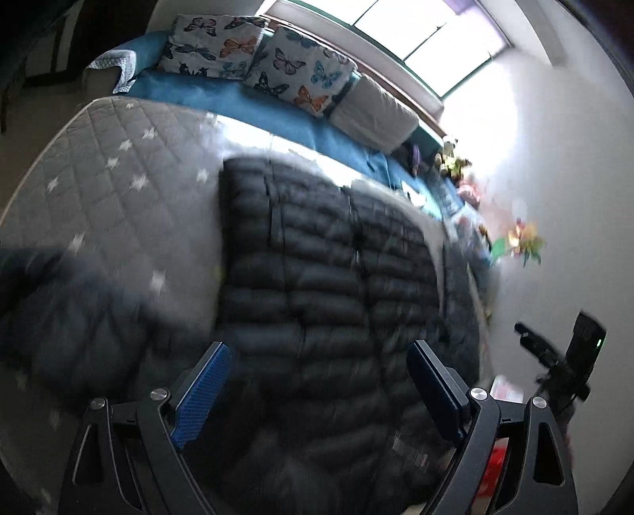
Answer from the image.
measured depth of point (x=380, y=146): 68.1 in
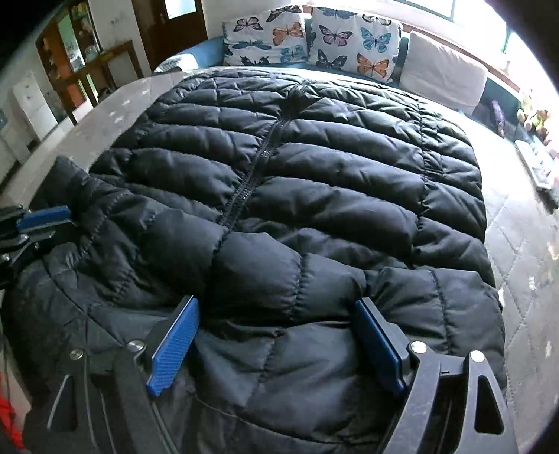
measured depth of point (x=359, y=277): 4.6 in
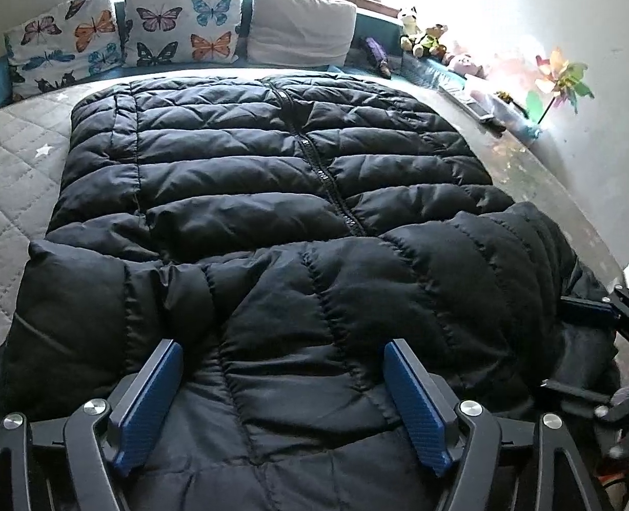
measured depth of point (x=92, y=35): 38.1 in
